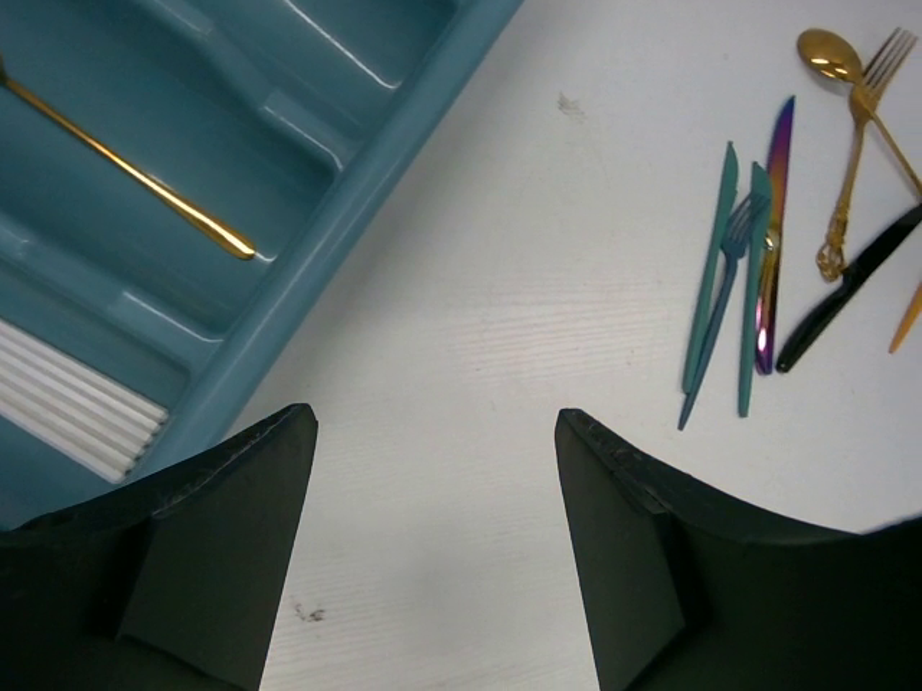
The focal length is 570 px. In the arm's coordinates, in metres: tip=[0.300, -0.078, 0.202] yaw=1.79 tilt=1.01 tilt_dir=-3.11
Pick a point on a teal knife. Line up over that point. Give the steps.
Teal knife: pixel (731, 169)
Spot straight below the gripper: (356, 414)
Gap right in the image ≈ 0.264 m
Gap up in the image ≈ 0.178 m
Image right, in the arm's axes = (cos(yaw), sin(yaw)) = (cos(1.79), sin(1.79)) = (-0.217, 0.976)
Image up, in the arm's axes = (-sin(yaw), cos(yaw)) = (-0.976, -0.217)
Move = gap right × image right + gap up × image up = 0.264 × (-0.217, 0.976) + 0.178 × (-0.976, -0.217) = (-0.231, 0.219) m
Goal = tip + move = (0.300, -0.078) + (-0.231, 0.219) = (0.069, 0.141) m
Length of the move = √((-0.231)² + 0.219²) = 0.318 m
Lined up before the move (within 0.02 m)? 0.318 ≥ 0.02, so no
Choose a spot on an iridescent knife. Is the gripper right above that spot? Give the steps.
Iridescent knife: pixel (767, 308)
Spot straight below the gripper: (356, 414)
Gap right in the image ≈ 0.291 m
Gap up in the image ≈ 0.077 m
Image right, in the arm's axes = (cos(yaw), sin(yaw)) = (cos(1.79), sin(1.79)) = (-0.217, 0.976)
Image up, in the arm's axes = (-sin(yaw), cos(yaw)) = (-0.976, -0.217)
Move = gap right × image right + gap up × image up = 0.291 × (-0.217, 0.976) + 0.077 × (-0.976, -0.217) = (-0.138, 0.267) m
Goal = tip + move = (0.300, -0.078) + (-0.138, 0.267) = (0.162, 0.189) m
Length of the move = √((-0.138)² + 0.267²) = 0.301 m
Lined up (within 0.02 m)? 0.301 ≥ 0.02, so no
